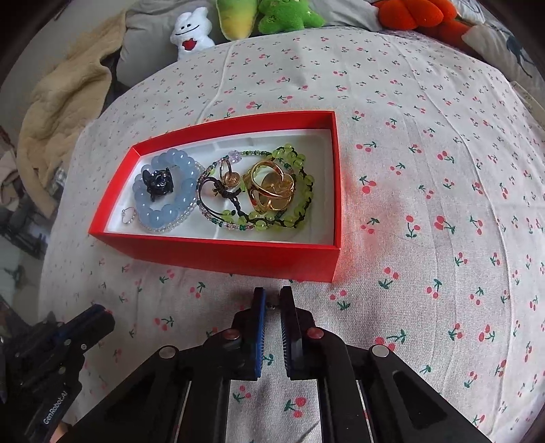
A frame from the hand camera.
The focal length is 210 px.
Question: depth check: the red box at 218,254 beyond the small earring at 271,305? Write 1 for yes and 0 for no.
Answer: 0

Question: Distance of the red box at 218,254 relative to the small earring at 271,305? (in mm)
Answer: 48

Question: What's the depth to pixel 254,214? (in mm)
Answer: 106

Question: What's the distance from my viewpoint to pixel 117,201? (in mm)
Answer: 141

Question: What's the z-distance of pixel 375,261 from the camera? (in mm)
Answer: 117

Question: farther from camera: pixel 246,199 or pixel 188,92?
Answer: pixel 188,92

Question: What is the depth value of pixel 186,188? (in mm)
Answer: 125

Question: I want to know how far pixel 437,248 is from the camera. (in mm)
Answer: 107

